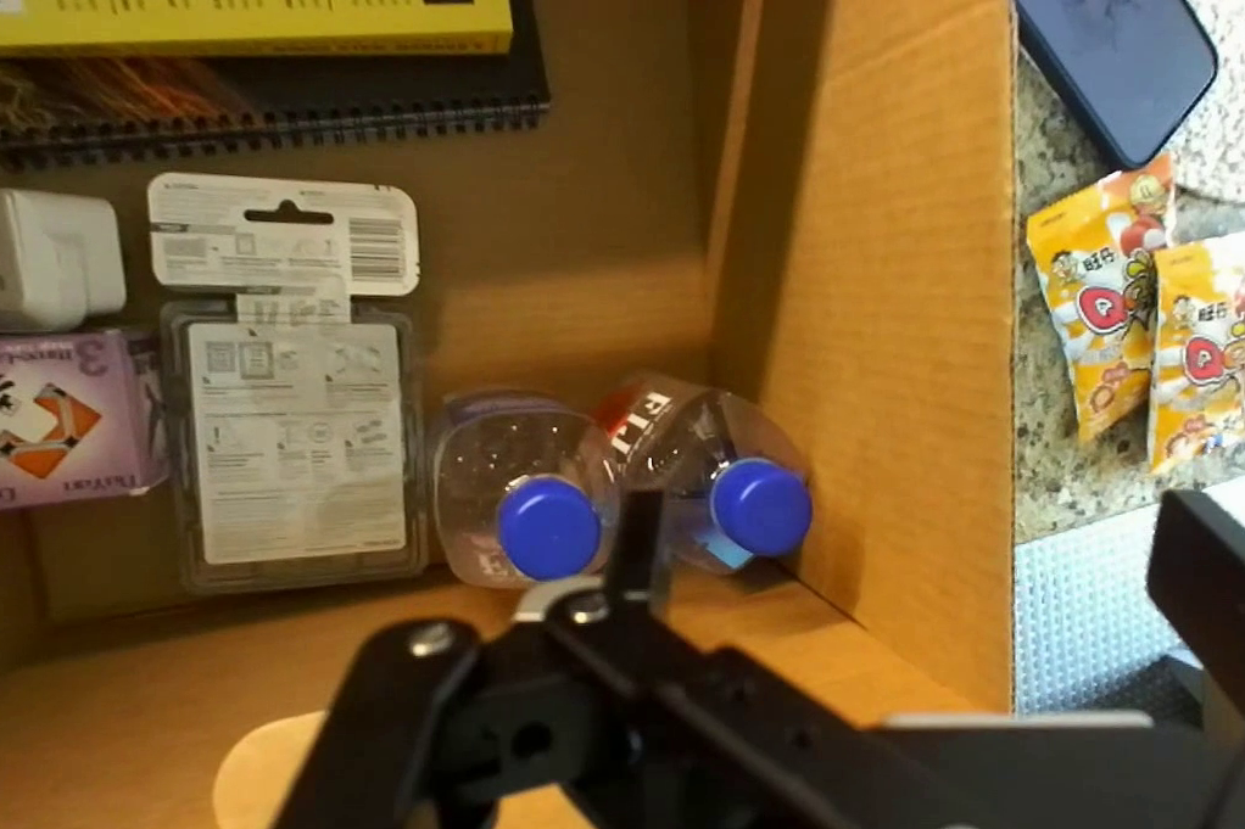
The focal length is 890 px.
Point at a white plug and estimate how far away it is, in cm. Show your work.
Position in the image: (38, 257)
Edge pixels: (45, 191), (45, 331)
Size in pixels = 331 - 191 = 140 px
Real size: about 5.0 cm
Distance from the camera = focal length * real size / size in pixels = 890 * 5.0 / 140 = 31.8 cm
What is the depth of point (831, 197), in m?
0.323
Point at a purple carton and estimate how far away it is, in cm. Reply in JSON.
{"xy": [56, 419], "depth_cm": 32.1}
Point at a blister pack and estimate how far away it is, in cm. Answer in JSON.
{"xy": [300, 427], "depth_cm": 38.7}
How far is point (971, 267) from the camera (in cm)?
24.5
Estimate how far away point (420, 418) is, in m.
0.408
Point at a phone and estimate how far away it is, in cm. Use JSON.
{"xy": [1122, 73], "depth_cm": 38.7}
